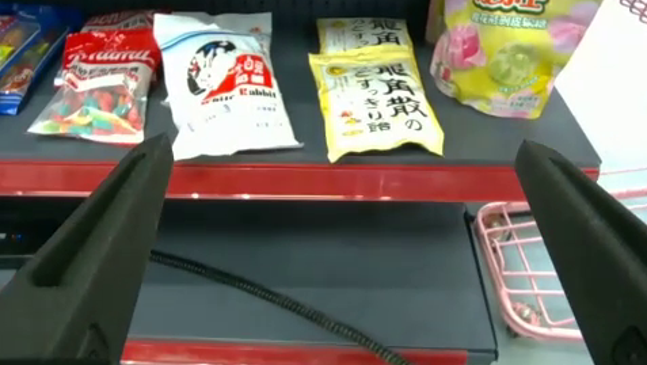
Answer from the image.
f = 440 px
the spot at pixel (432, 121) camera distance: 48 cm
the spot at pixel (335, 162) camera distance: 45 cm
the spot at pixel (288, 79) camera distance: 55 cm
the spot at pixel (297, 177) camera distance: 45 cm
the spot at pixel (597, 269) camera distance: 9 cm
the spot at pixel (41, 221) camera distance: 81 cm
